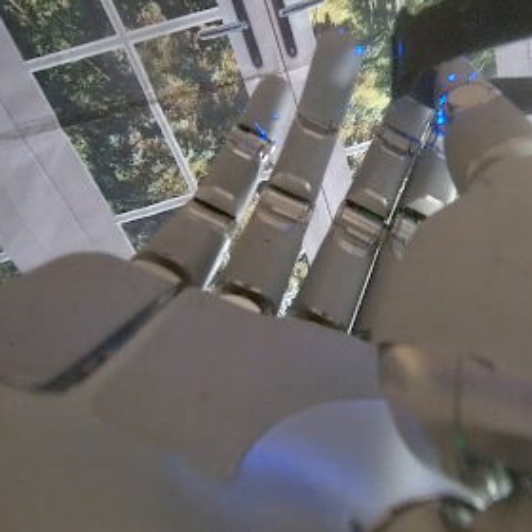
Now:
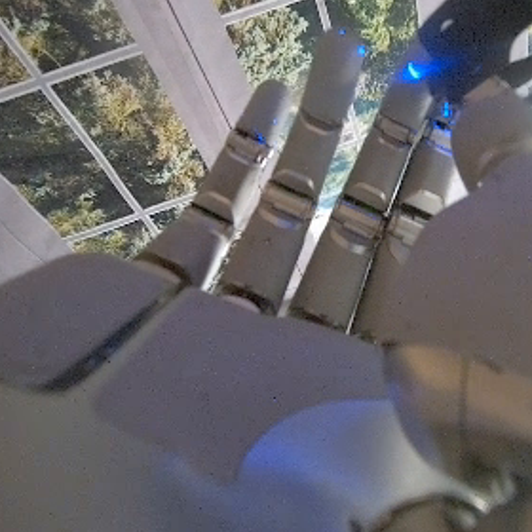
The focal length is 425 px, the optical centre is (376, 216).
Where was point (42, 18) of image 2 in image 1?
[210, 149]
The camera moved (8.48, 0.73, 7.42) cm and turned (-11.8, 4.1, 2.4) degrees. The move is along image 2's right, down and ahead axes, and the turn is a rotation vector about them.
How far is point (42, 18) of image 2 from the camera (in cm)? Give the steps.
Match in image 1: (210, 149)
Lens distortion: small, but non-square pixels can throw off triangulation
Estimated depth ≈ 44.3 cm
